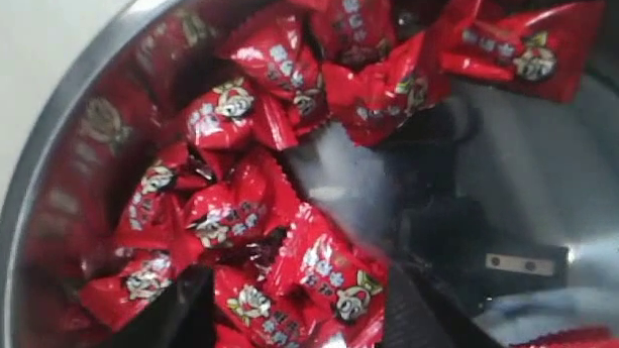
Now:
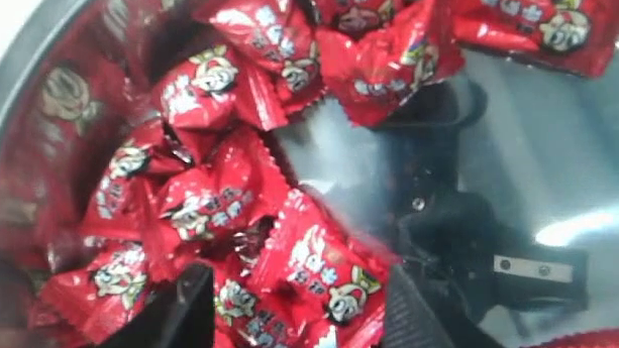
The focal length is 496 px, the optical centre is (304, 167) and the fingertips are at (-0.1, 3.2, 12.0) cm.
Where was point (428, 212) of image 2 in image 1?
[426, 218]
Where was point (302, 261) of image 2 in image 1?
[312, 266]
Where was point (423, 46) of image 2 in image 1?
[414, 78]
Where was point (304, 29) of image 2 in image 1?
[312, 64]
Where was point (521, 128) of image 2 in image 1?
[507, 145]
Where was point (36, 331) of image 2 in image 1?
[68, 335]
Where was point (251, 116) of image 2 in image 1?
[267, 138]
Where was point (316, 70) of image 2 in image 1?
[323, 98]
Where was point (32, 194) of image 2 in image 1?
[68, 208]
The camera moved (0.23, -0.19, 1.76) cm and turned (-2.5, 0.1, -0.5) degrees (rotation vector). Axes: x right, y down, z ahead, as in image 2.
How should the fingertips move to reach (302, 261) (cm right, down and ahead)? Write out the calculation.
Match in image 1: (312, 266)
Lens distortion: small
Without the rotation = (312, 266) rotated by (2.5, -0.1, 0.5) degrees = (310, 244)
Shift in y = 244 − 261 = -17 px
Pixels from centre = 244 − 167 = 77 px
Depth = (focal length × move down − pixels from centre × move ahead) ÷ shift = (496 × (-0.19) − 77 × 1.76) ÷ (-17) = (-94.24 − 135.52) ÷ (-17) = -229.76 ÷ (-17) = 13.5 cm
Right of the camera = (x − centre x) × depth ÷ focal length = (302 − 304) × 13.5 ÷ 496 = -0.1 cm
Down from the camera = (y − centre y) × depth ÷ focal length = (261 − 167) × 13.5 ÷ 496 = 2.6 cm
From the fingertips = (right, down, depth) − fingertips = (-0.1, 2.6, 13.5) − (-0.1, 3.2, 12.0) = (0.0, -0.6, 1.5) cm
Between the fingers? no
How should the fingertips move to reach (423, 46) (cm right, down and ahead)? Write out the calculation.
Match in image 1: (414, 78)
Lens distortion: small
Without the rotation = (414, 78) rotated by (2.5, -0.1, 0.5) degrees = (415, 56)
Shift in y = 56 − 46 = 10 px
Pixels from centre = 56 − 167 = -111 px
Depth = (focal length × move down − pixels from centre × move ahead) ÷ shift = (496 × (-0.19) − (-111) × 1.76) ÷ 10 = (-94.24 − (-195.36)) ÷ 10 = 101.12 ÷ 10 = 10.1 cm
Right of the camera = (x − centre x) × depth ÷ focal length = (423 − 304) × 10.1 ÷ 496 = 2.4 cm
Down from the camera = (y − centre y) × depth ÷ focal length = (46 − 167) × 10.1 ÷ 496 = -2.5 cm
From the fingertips = (right, down, depth) − fingertips = (2.4, -2.5, 10.1) − (-0.1, 3.2, 12.0) = (2.5, -5.7, -1.9) cm
Between the fingers? no
